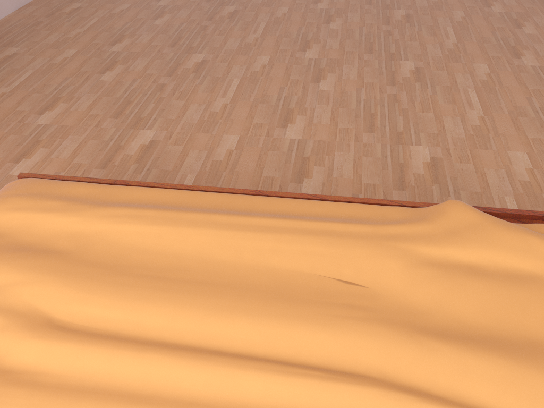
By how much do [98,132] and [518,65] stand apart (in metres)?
2.08

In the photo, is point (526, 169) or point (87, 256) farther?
point (526, 169)

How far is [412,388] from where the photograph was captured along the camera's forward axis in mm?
759

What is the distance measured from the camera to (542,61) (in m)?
2.43

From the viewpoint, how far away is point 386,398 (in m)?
0.73

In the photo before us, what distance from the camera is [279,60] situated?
2544 mm

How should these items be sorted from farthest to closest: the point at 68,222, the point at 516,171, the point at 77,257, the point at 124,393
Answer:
the point at 516,171
the point at 68,222
the point at 77,257
the point at 124,393

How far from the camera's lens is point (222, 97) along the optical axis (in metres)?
2.24

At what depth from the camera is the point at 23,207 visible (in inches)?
44.7

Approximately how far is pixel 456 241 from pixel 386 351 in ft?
1.08

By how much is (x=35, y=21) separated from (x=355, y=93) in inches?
89.5

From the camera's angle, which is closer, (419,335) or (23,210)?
(419,335)

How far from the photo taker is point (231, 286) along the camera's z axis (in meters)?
0.93

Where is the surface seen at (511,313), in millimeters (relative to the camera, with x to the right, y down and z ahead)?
(445, 203, 876)

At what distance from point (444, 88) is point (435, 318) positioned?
1650 millimetres

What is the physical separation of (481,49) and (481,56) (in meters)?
0.10

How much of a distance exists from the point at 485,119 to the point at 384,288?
1392 millimetres

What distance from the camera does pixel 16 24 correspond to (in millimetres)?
3108

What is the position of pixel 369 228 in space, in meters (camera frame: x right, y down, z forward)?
(0.22, 0.05, 1.05)

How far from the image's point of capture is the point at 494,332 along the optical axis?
0.85 meters

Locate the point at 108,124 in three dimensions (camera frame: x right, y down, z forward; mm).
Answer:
(-722, -353, 2082)

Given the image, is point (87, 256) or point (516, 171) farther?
point (516, 171)

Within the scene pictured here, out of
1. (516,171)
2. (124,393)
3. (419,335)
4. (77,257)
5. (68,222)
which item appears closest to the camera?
(124,393)
